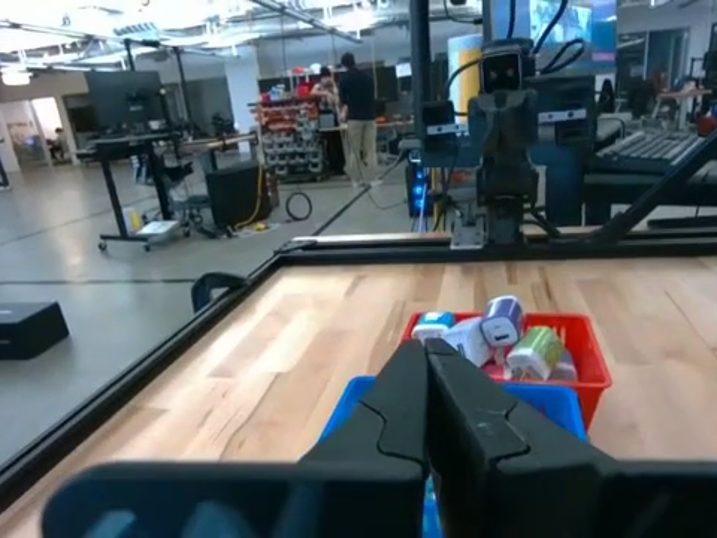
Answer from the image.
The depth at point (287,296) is 68 cm.
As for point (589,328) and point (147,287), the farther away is point (147,287).
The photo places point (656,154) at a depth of 92 cm.
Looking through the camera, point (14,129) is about 508 cm away.
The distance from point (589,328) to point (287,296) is 41 cm.
